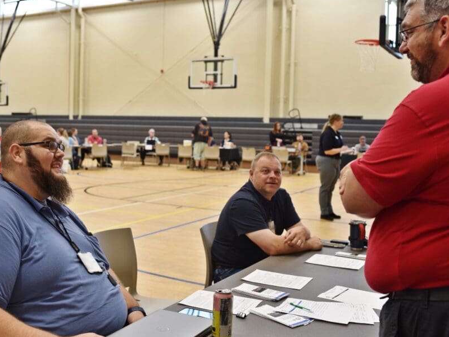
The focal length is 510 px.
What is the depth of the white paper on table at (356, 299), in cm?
228.7
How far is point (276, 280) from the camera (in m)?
2.53
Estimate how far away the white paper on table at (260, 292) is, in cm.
229.1
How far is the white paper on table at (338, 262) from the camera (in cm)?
293.4
